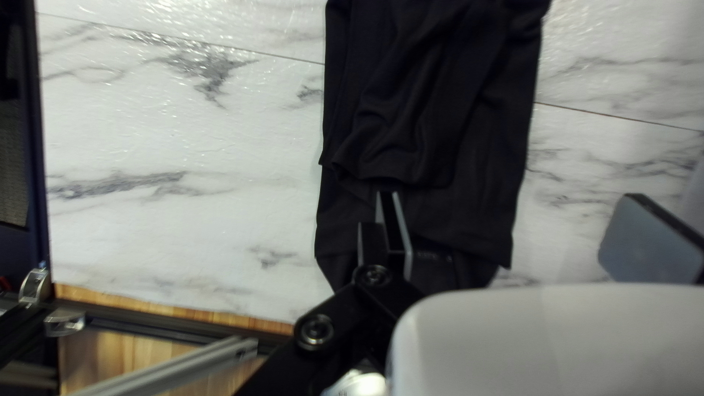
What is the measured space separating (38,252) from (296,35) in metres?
0.358

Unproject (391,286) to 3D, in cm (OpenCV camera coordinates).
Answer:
(1.3, 2.3, 10.2)

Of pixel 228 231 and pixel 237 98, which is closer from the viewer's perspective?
pixel 237 98

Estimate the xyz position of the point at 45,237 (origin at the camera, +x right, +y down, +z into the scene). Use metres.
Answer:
(-0.314, 0.039, 0.411)

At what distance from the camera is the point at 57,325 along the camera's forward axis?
401mm

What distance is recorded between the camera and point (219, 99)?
0.357 m

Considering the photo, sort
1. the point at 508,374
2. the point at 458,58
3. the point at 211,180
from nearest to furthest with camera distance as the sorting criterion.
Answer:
the point at 508,374, the point at 458,58, the point at 211,180

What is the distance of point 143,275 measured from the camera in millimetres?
412

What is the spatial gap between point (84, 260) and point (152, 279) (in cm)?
7.3

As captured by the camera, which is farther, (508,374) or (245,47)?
(245,47)

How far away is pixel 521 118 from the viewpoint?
1.127 ft

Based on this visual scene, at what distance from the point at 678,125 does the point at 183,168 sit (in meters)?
0.461

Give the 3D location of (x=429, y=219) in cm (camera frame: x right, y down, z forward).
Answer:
(7.9, 1.7, 34.3)

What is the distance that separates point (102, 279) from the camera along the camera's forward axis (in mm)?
415

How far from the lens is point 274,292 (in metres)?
0.413

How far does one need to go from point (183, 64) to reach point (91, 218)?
0.186 meters

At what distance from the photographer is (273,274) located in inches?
16.03

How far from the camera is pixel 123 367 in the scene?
0.456 meters

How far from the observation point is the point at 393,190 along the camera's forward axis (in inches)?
13.36

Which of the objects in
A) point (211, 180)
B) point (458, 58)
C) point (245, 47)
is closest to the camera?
point (458, 58)

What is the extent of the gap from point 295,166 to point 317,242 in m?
0.077

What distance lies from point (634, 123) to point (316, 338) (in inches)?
15.35
